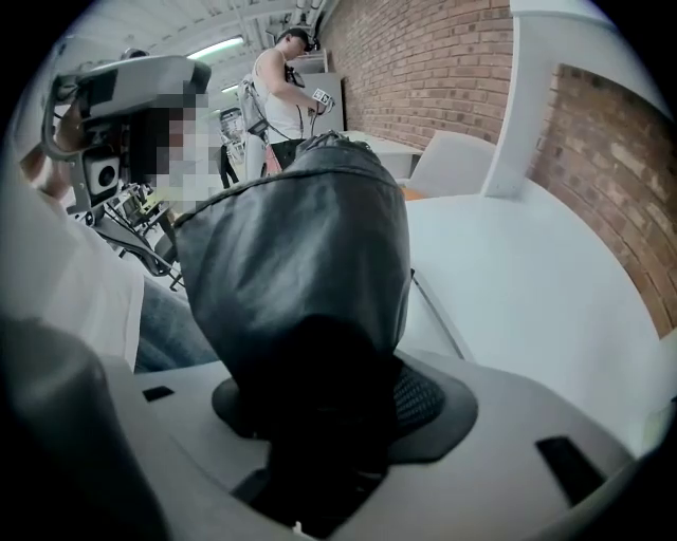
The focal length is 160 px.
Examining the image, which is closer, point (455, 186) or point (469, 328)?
point (469, 328)

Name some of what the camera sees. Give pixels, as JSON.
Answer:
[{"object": "ceiling strip light", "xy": [217, 48]}, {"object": "desk", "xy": [529, 296]}]

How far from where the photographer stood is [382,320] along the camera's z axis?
0.077m

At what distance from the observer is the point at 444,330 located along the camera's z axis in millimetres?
146

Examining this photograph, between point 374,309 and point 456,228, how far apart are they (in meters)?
0.262

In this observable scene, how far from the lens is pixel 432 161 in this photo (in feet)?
2.198

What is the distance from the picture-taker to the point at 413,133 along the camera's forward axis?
0.801m

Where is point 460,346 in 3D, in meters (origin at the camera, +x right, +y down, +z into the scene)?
(0.119, 0.079, 0.132)

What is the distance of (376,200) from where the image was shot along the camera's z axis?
7.4 centimetres

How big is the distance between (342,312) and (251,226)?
51mm

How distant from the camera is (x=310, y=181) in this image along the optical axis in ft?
0.205

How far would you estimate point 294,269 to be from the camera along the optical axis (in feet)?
0.205

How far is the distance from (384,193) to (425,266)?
0.146 meters

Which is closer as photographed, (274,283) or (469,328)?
(274,283)

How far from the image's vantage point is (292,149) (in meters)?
0.884

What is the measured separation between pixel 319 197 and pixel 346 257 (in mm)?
28

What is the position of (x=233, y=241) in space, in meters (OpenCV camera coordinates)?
(-0.044, -0.011, 0.057)

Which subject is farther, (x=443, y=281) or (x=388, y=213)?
(x=443, y=281)
